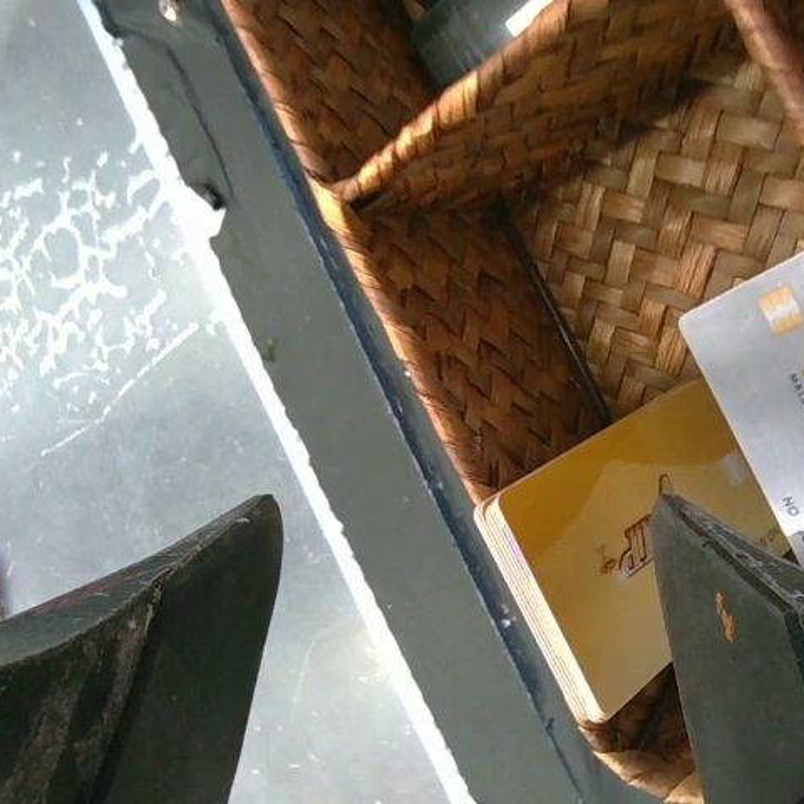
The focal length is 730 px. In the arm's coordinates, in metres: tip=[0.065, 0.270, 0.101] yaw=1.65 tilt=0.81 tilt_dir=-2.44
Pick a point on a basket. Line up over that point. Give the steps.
Basket: at (690, 133)
Where the gripper would land: (496, 489)
Gap right in the picture ≈ 0.016 m
Gap up in the picture ≈ 0.081 m
Picture right, in the arm's axes = (cos(yaw), sin(yaw)) = (cos(1.65), sin(1.65)) = (-0.079, 0.997)
Picture up, in the arm's axes = (-sin(yaw), cos(yaw)) = (-0.997, -0.079)
Move = gap right × picture right + gap up × picture up = 0.016 × (-0.079, 0.997) + 0.081 × (-0.997, -0.079) = (-0.082, 0.010) m
Goal = tip + move = (0.065, 0.270) + (-0.082, 0.010) = (-0.017, 0.280) m
Distance to move = √((-0.082)² + 0.010²) = 0.083 m
Lined up to begin with (within 0.02 m)? 0.083 ≥ 0.02, so no
